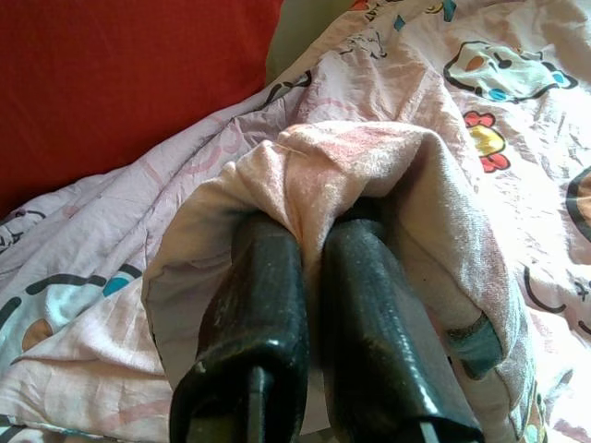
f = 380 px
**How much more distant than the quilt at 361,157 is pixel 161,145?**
0.417 meters

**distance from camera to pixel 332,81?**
0.599 meters

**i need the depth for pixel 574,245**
0.392 meters

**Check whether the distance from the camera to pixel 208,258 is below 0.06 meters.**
No

